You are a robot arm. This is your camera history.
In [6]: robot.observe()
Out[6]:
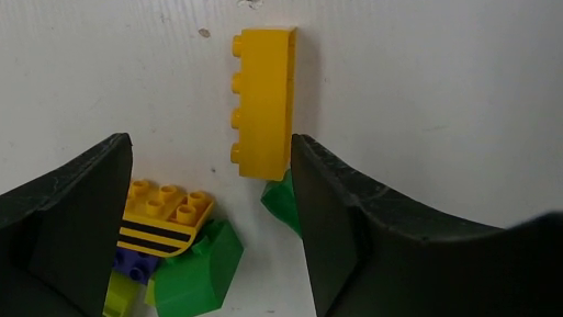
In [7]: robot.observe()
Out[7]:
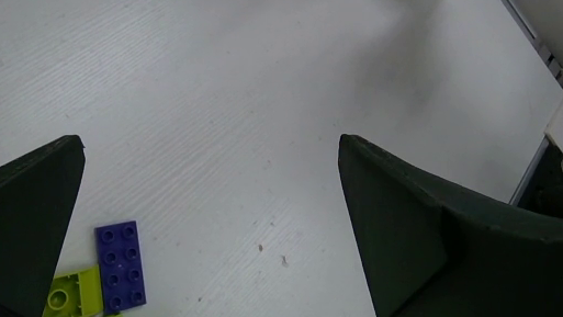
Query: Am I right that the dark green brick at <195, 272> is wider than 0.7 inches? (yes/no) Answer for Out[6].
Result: yes
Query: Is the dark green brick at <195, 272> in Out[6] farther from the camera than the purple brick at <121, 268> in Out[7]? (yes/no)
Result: no
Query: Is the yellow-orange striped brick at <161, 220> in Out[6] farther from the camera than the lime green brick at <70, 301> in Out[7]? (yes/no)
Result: no
